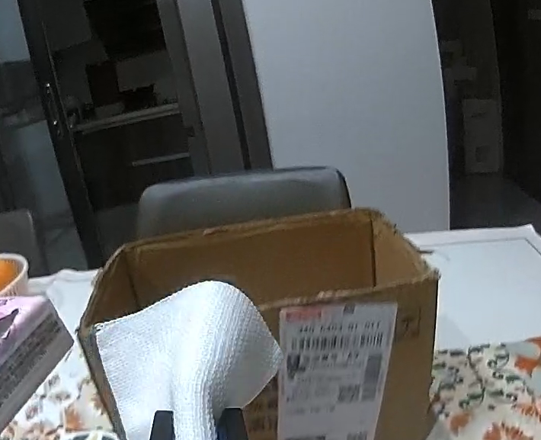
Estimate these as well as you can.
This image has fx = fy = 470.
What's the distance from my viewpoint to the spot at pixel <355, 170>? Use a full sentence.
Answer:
The depth of the spot at pixel <355, 170> is 1515 millimetres.
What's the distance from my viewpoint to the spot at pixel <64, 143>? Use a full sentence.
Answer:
The depth of the spot at pixel <64, 143> is 1608 millimetres.
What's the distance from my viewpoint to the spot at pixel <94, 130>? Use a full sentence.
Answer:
The depth of the spot at pixel <94, 130> is 3417 millimetres.
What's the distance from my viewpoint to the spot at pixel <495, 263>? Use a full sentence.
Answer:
The depth of the spot at pixel <495, 263> is 600 millimetres.
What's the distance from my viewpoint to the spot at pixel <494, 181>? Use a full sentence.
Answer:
The depth of the spot at pixel <494, 181> is 3303 millimetres.
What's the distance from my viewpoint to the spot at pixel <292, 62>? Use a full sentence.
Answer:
The depth of the spot at pixel <292, 62> is 1408 millimetres.
